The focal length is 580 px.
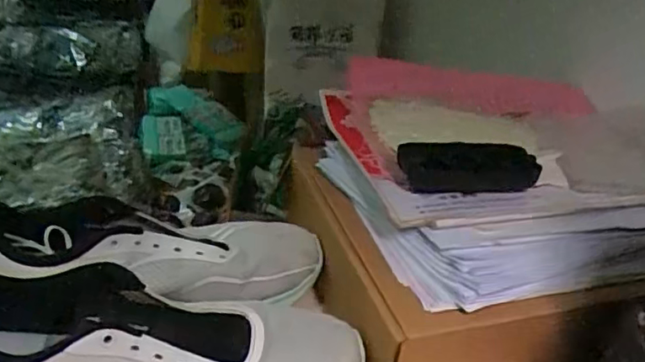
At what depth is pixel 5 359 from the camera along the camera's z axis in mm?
319

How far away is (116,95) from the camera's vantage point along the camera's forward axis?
4.836 feet

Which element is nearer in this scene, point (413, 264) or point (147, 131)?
point (413, 264)

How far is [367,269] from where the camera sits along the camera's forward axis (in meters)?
0.43

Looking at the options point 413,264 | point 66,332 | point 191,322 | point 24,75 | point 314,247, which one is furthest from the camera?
point 24,75

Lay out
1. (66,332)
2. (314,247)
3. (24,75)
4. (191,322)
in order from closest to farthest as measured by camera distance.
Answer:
(66,332) → (191,322) → (314,247) → (24,75)

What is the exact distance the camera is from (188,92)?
1502 millimetres

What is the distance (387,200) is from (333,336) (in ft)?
0.41

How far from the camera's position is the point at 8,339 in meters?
0.33

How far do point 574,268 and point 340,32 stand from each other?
70.1cm

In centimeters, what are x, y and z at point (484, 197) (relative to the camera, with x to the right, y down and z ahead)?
(13.1, 1.3, 46.8)

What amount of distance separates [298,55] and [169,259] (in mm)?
846

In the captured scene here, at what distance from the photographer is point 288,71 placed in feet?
4.28

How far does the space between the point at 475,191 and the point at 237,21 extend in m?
0.90

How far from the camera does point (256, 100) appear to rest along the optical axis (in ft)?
4.65

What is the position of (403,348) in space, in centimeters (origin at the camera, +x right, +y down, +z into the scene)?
(5.2, 10.8, 37.1)

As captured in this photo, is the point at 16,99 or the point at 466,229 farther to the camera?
the point at 16,99

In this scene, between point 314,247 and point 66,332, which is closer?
point 66,332

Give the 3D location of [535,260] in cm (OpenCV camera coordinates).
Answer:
(15.9, 5.9, 42.9)

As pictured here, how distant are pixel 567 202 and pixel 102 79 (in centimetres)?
134.7

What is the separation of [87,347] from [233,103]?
1.24 meters

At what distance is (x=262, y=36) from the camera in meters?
1.25

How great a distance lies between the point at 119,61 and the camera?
157.5 cm
